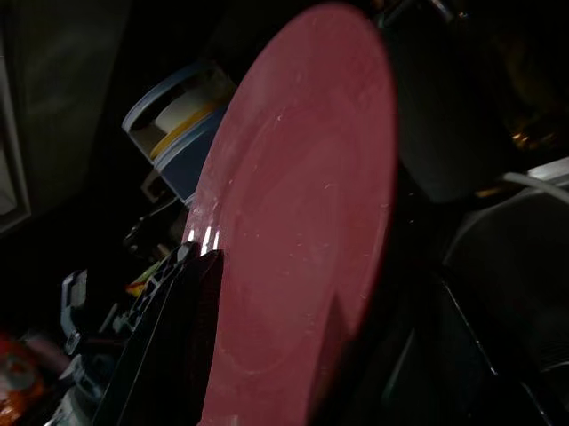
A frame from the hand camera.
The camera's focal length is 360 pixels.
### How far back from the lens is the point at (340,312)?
8.7 cm from the camera.

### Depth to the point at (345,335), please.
It's 8.4 cm away.

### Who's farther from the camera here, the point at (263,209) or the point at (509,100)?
The point at (509,100) is further.

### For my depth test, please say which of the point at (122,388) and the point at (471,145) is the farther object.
the point at (471,145)

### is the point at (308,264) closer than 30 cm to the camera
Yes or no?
yes

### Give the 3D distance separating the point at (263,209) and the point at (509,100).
Approximately 36.6 cm.

